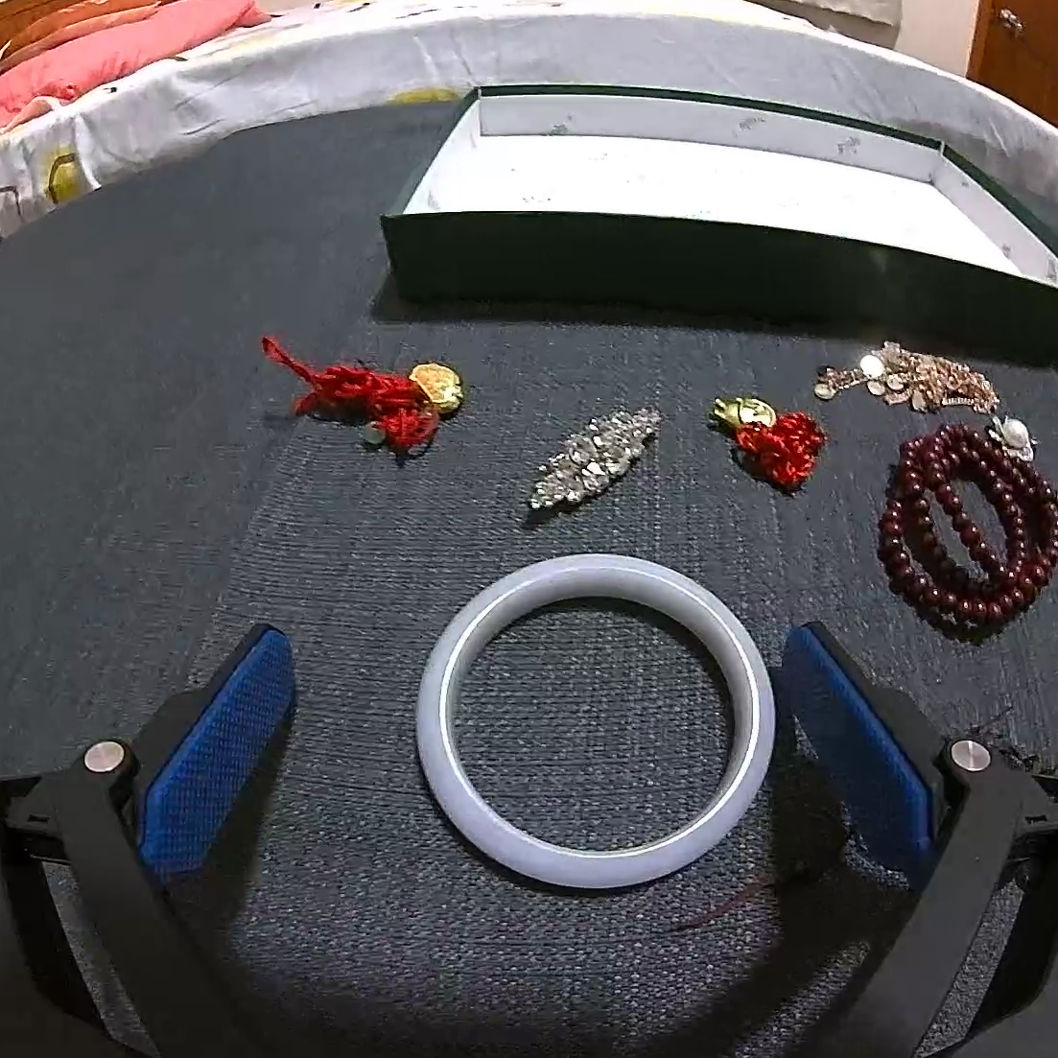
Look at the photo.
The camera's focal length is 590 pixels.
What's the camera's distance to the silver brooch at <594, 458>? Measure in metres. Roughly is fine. Maybe 0.15 metres.
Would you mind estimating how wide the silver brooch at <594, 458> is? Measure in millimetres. It measures about 16 millimetres.
